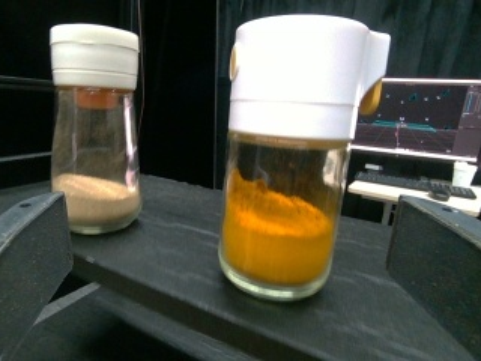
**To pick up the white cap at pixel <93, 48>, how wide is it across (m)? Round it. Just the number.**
0.03

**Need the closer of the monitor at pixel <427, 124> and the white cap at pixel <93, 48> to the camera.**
white cap

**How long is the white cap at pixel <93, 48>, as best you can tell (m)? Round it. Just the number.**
0.05

